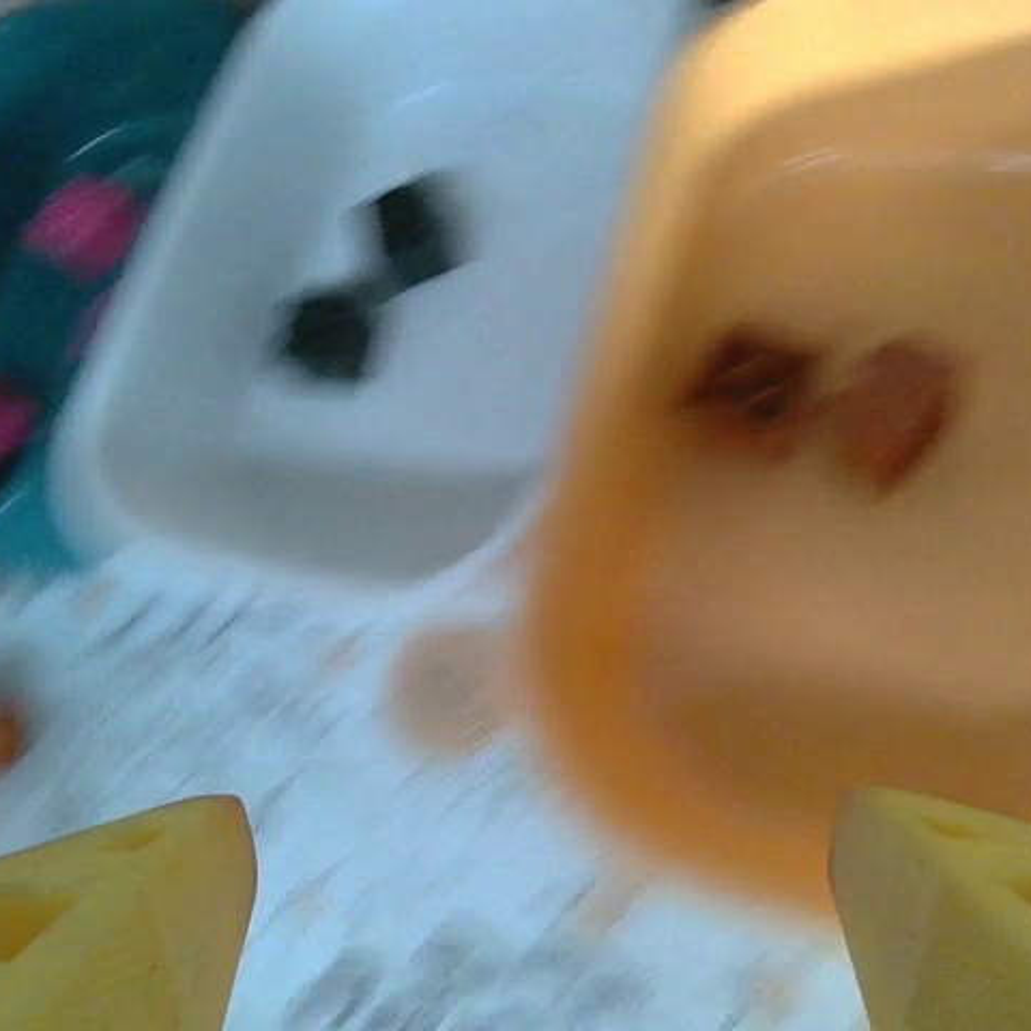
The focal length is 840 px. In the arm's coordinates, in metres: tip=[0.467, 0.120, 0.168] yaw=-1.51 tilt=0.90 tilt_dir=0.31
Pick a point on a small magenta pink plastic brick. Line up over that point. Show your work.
Small magenta pink plastic brick: pixel (84, 226)
Going straight down, the gripper lands at: (668, 860)
Error right in the image ≈ -0.239 m
Error up in the image ≈ 0.261 m
Image right, in the arm's axes = (cos(yaw), sin(yaw)) = (cos(-1.51), sin(-1.51)) = (0.061, -0.998)
Image up, in the arm's axes = (-sin(yaw), cos(yaw)) = (0.998, 0.061)
Move = error right * image right + error up * image up = -0.239 * (0.061, -0.998) + 0.261 * (0.998, 0.061) = (0.246, 0.254) m
Goal = tip + move = (0.467, 0.120) + (0.246, 0.254) = (0.713, 0.374) m
Distance to move = sqrt(0.246^2 + 0.254^2) = 0.354 m
Already lined up (within 0.02 m)? 0.354 >= 0.02, so no
